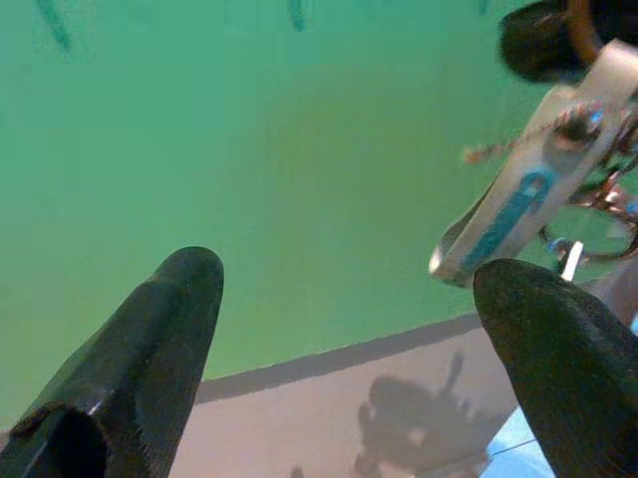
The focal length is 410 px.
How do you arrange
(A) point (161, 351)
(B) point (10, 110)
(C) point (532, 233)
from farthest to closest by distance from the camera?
(B) point (10, 110) → (C) point (532, 233) → (A) point (161, 351)

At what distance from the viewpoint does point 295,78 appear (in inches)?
7.95

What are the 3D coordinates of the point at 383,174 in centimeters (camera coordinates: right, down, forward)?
(3.9, -4.0, 26.0)

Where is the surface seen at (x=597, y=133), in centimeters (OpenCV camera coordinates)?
(5.6, -2.1, 8.2)

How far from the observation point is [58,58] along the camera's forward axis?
16.5 cm

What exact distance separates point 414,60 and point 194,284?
18.3 centimetres

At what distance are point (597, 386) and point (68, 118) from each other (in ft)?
0.69

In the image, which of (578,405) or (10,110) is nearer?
(578,405)

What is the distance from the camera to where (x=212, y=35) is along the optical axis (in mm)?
177

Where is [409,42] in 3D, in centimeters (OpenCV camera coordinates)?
(4.4, -10.0, 20.7)

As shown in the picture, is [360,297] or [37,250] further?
[360,297]

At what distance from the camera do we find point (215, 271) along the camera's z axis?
9.5cm

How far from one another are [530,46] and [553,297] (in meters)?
0.05

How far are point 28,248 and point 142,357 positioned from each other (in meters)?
0.20

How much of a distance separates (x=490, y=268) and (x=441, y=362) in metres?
0.46

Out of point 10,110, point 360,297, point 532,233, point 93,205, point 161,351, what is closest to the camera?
point 161,351

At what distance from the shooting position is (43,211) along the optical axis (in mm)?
205

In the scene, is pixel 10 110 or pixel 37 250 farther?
pixel 37 250

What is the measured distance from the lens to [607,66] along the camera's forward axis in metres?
0.08

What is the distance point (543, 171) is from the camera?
9.0cm

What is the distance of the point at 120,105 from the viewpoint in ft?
0.60

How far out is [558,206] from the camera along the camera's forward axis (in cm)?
9.6

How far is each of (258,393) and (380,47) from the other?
361 mm
